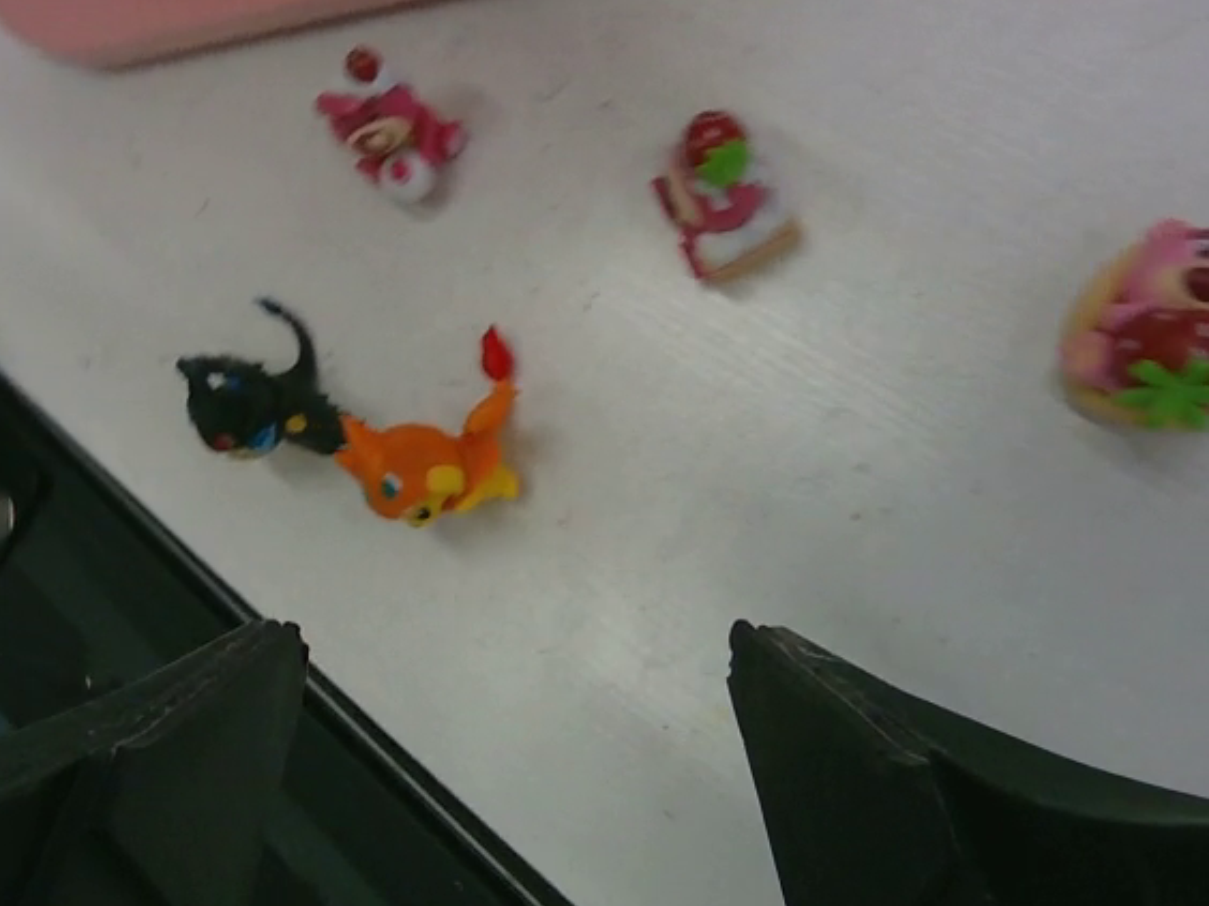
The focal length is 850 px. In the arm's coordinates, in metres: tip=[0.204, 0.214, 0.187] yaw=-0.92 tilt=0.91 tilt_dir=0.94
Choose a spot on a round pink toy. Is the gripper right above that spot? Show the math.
Round pink toy: at (1145, 333)
Where the gripper would land: (677, 543)
Gap right in the image ~ 0.140 m
Gap up in the image ~ 0.065 m
Image right, in the arm's axes = (cos(yaw), sin(yaw)) = (cos(-0.92), sin(-0.92)) = (0.606, -0.796)
Image up, in the arm's axes = (-sin(yaw), cos(yaw)) = (0.796, 0.606)
Move = gap right * image right + gap up * image up = 0.140 * (0.606, -0.796) + 0.065 * (0.796, 0.606) = (0.137, -0.072) m
New position = tip + move = (0.204, 0.214) + (0.137, -0.072) = (0.341, 0.142) m
Length of the move = sqrt(0.137**2 + (-0.072)**2) = 0.155 m
Lined up (within 0.02 m)? 0.155 >= 0.02, so no
